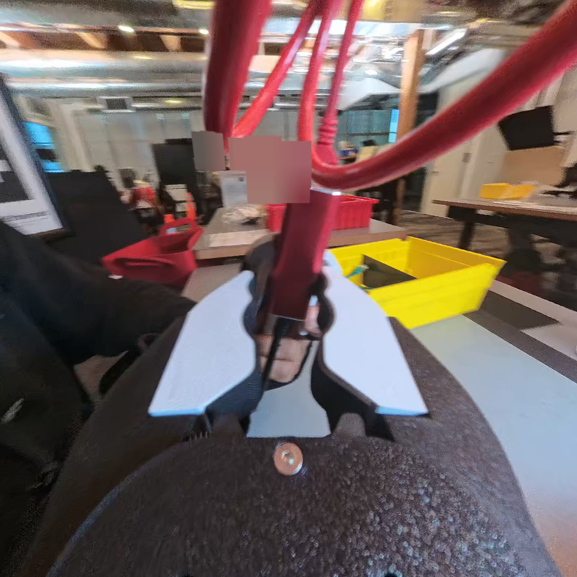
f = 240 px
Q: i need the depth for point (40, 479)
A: The depth is 20.0 centimeters.
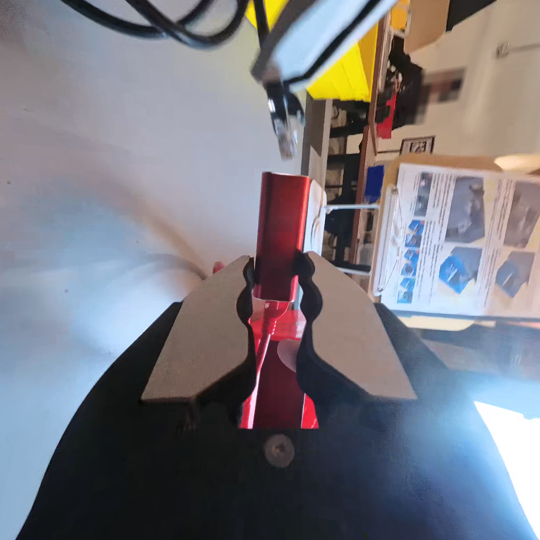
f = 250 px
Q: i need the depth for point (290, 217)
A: The depth is 12.2 centimeters.
